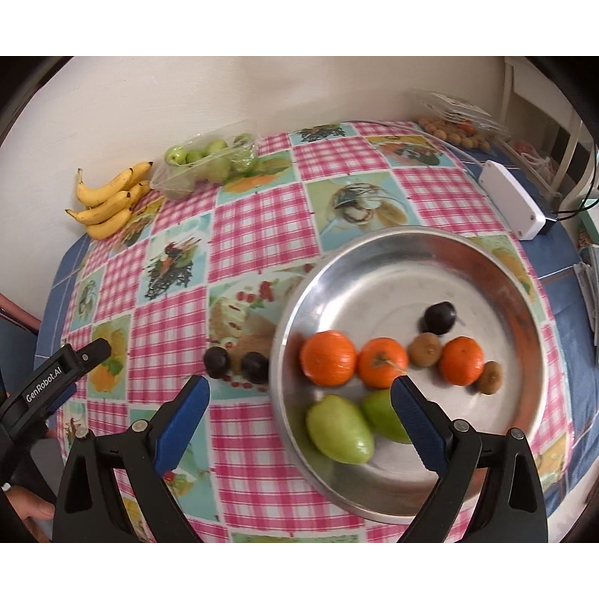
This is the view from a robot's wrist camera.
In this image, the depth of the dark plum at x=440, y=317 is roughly 15.1 cm.
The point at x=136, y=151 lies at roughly 29.8 cm from the camera.
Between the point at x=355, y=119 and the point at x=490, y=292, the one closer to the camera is the point at x=490, y=292.
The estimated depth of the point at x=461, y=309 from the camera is 17.0 cm.
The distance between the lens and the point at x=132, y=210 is 36.2 cm.
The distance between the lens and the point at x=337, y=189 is 24.9 cm.
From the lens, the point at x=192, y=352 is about 20.9 cm away.
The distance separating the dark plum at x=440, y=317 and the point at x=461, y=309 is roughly 4.5 cm.
